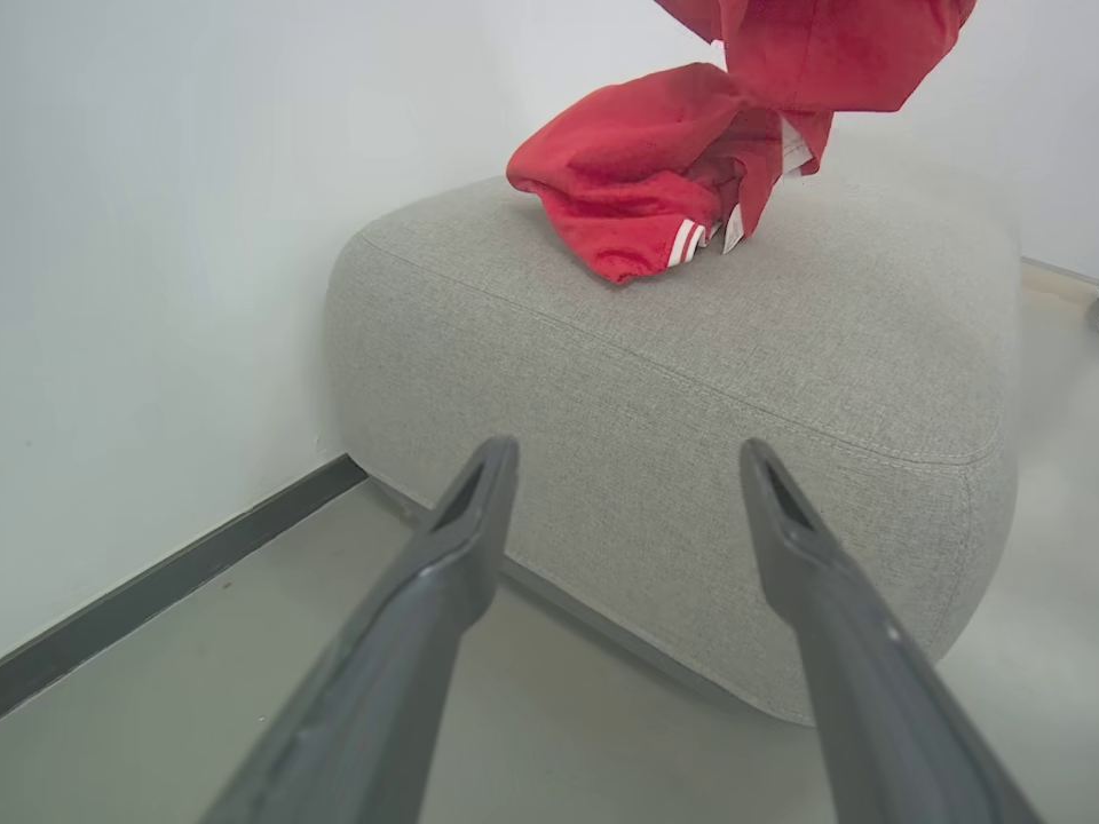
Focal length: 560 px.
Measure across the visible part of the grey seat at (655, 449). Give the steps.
True size ~ 52.3 cm
Opposite edges: (372, 476), (1016, 415)
Size in pixels = sqrt((1016 - 372)**2 + (476 - 415)**2) = 647 px
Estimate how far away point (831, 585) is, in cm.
10.5
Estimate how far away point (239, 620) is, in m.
0.53
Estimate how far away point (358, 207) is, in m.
0.53
